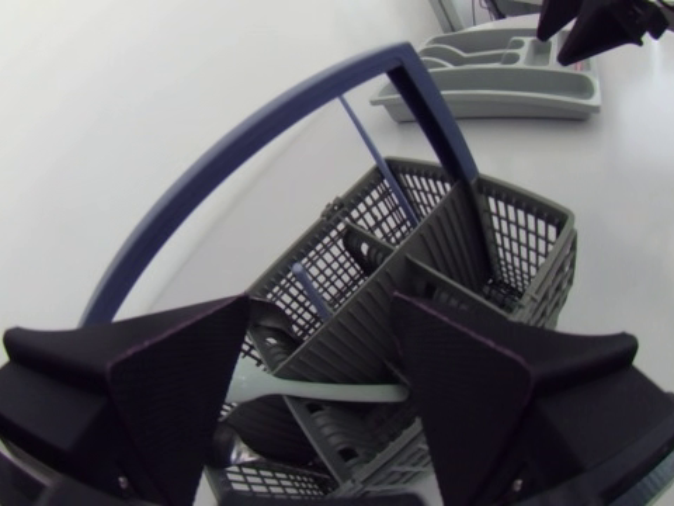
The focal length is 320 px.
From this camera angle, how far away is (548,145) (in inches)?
11.67

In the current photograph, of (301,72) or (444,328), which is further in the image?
(301,72)

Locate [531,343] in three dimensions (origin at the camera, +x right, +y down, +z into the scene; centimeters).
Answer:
(3.9, 1.9, 5.3)

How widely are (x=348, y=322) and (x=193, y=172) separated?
0.364 ft

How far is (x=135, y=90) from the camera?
1.486ft

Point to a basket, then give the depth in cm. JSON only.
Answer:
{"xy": [501, 241], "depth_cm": 18.7}

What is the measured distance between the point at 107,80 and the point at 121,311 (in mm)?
451

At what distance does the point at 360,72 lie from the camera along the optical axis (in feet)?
0.359

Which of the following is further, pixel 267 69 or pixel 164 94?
pixel 267 69

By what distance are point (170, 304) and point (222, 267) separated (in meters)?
0.133

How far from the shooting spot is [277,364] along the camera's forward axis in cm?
17.4

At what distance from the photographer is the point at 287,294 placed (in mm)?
227

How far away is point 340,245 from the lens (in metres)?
0.250

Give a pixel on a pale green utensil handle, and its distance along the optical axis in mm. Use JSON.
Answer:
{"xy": [334, 390], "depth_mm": 173}

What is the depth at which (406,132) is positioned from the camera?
467mm

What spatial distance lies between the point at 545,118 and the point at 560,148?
2.68 inches

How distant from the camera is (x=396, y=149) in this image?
451 mm

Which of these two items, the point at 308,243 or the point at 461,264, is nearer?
the point at 461,264

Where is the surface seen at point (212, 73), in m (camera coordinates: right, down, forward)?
(-0.255, -0.367, 0.545)
